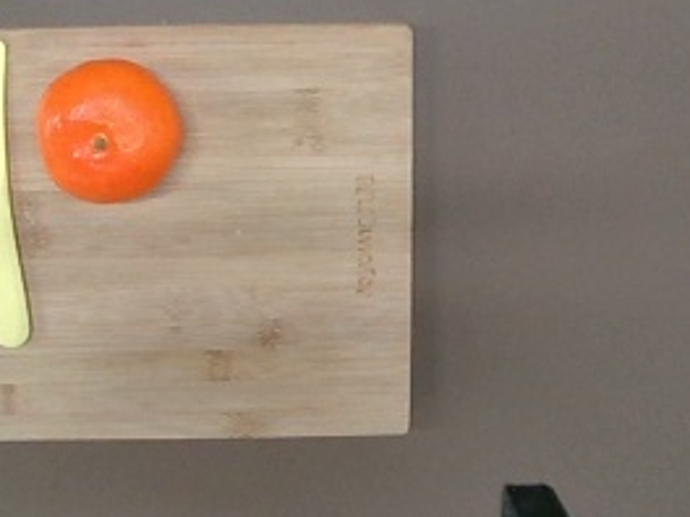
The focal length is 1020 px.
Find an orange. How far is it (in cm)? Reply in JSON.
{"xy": [108, 121], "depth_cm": 51.0}
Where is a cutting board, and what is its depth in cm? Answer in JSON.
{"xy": [236, 304], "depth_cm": 57.6}
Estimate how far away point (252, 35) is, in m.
0.557
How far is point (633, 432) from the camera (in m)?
0.601
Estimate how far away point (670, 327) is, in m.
0.593
